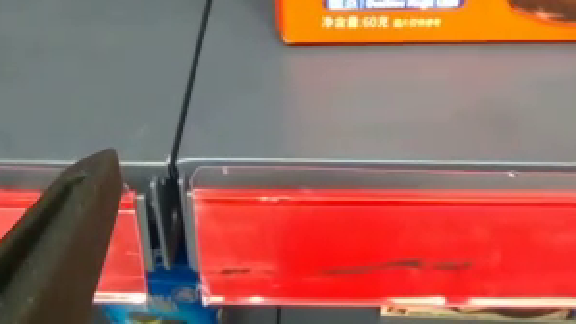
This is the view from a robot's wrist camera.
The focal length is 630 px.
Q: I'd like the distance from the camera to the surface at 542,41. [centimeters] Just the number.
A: 23.5
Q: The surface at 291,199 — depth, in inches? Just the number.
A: 7.7
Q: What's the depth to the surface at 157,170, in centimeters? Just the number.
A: 20.4
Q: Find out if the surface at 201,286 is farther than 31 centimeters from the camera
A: No
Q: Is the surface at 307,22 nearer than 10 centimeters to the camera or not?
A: No
